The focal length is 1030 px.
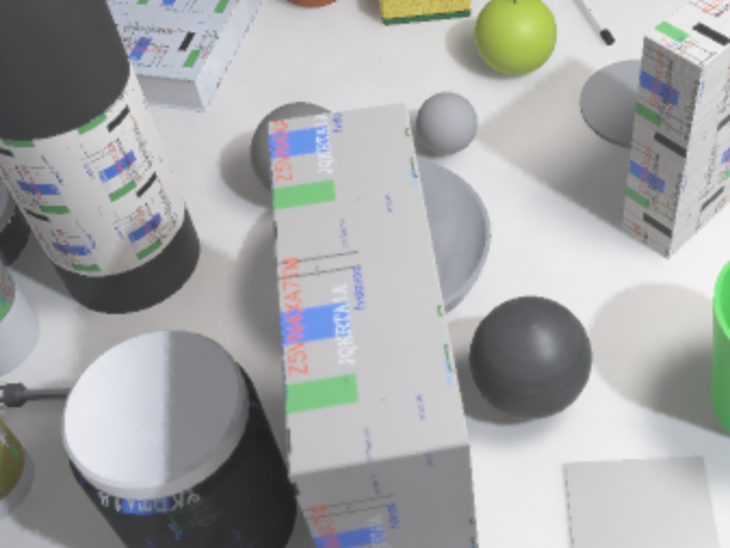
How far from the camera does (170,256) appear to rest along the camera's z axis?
65.4cm

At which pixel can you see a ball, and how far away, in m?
[447, 122], 0.688 m

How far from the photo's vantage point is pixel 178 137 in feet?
2.499

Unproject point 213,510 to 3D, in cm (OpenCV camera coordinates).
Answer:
(-6.7, 10.6, 47.9)

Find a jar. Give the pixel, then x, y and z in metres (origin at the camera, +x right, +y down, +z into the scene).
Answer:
[180, 462], at (-0.078, 0.080, 0.456)

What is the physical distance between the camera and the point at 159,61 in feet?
2.515

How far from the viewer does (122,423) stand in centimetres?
47.2

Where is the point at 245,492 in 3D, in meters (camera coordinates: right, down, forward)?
(-0.054, 0.101, 0.490)

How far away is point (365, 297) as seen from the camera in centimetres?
38.3

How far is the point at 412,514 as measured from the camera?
0.379 meters

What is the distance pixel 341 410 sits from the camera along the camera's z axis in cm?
35.6

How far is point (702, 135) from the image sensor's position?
0.566 m
